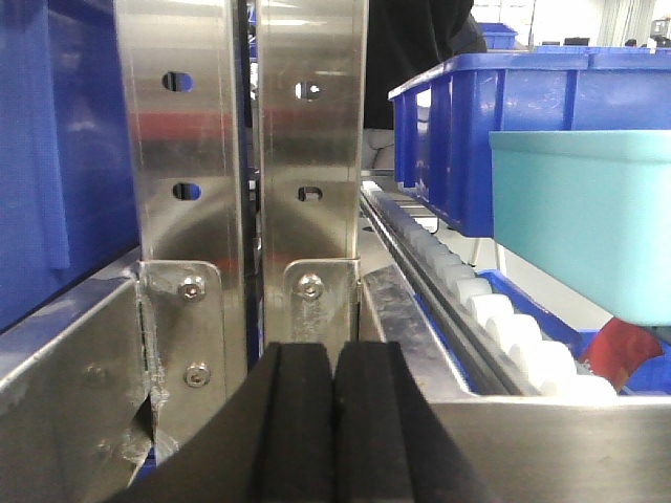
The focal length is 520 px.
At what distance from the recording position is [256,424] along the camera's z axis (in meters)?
0.08

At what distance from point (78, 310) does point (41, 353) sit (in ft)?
0.10

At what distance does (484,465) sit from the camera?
149mm

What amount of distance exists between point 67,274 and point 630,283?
31.3 cm

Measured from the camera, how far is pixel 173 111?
234 millimetres

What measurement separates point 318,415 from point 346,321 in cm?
18.7

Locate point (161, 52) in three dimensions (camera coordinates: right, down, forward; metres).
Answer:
(-0.070, -0.076, 0.225)

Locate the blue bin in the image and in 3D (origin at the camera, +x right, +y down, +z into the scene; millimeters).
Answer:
(577, 221), at (165, -5, 338)

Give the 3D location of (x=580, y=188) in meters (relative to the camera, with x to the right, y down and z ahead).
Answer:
(0.162, -0.026, 0.330)

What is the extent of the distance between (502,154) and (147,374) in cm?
34.8

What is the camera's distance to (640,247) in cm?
28.1

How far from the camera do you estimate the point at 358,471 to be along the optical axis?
7.0cm

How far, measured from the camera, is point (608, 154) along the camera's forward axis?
29.4 centimetres

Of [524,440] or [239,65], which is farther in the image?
[239,65]

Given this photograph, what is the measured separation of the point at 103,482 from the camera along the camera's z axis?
9.62 inches

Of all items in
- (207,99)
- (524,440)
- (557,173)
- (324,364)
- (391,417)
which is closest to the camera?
(391,417)

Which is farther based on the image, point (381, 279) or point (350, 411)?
point (381, 279)

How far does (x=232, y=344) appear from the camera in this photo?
27.4 centimetres
